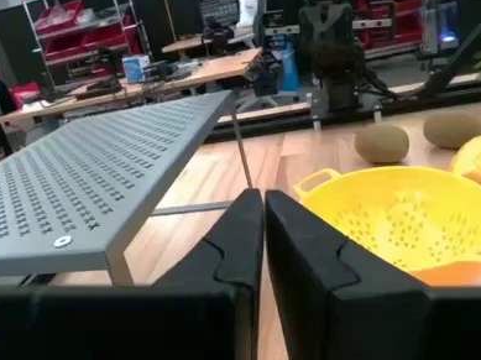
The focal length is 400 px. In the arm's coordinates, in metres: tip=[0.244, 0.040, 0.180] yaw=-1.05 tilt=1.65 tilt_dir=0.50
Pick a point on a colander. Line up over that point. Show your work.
Colander: at (414, 212)
Going straight down, the gripper lands: below the picture
Error right in the picture ≈ 0.124 m
Error up in the picture ≈ 0.212 m
Picture right, in the arm's axes = (cos(yaw), sin(yaw)) = (cos(-1.05), sin(-1.05)) = (0.498, -0.867)
Picture up, in the arm's axes = (-sin(yaw), cos(yaw)) = (0.867, 0.498)
Move = error right · picture right + error up · picture up = 0.124 · (0.498, -0.867) + 0.212 · (0.867, 0.498) = (0.246, -0.002) m
Target = tip + move = (0.244, 0.040) + (0.246, -0.002) = (0.490, 0.038) m
Distance to move = √(0.246² + (-0.002)²) = 0.246 m
Lined up to begin with (within 0.02 m)? 0.246 ≥ 0.02, so no
